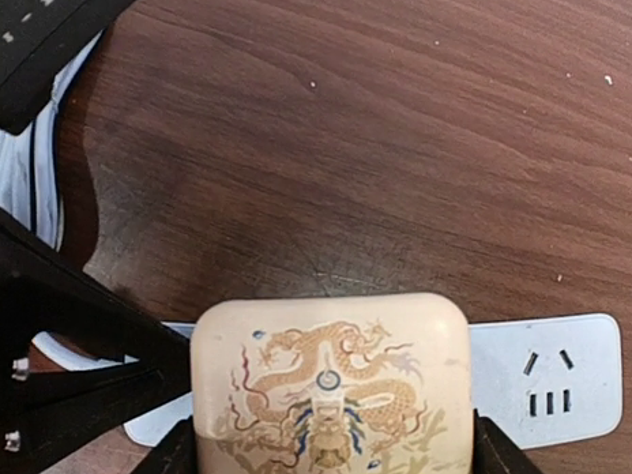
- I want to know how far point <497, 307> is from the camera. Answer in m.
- 0.189 m
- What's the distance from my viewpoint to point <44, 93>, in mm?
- 77 mm
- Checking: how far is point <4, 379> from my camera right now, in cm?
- 8.3 cm
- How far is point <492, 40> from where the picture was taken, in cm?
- 23.2 cm
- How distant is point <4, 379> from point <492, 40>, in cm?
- 26.7 cm
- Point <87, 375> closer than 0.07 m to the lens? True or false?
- false
